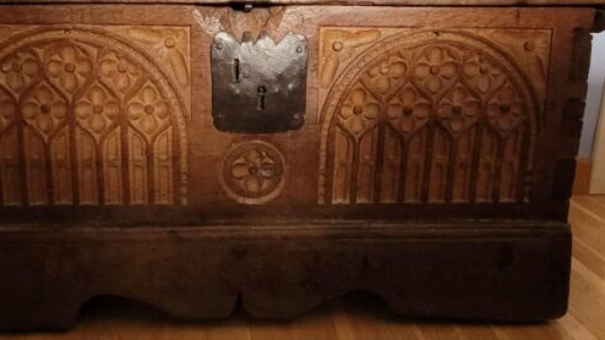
In this picture, how far from the camera is the metal lock plate? A rough figure will do.
107 centimetres

Estimate the distance between the camera and the chest base molding. A rough figure will do.
112 centimetres

How far into the scene is the carved floral medallion, counting from the camera? A rough figure will do.
111 centimetres

Let me know the depth of the spot at pixel [474, 59]. A rough figure will do.
108 centimetres

How far from the metal lock plate @ [259, 83] is the carved floral medallion @ [252, 173]? A rough figure will do.
16 centimetres

what is distance of the spot at pixel [99, 274] to the camera
A rough figure will do.
111 centimetres

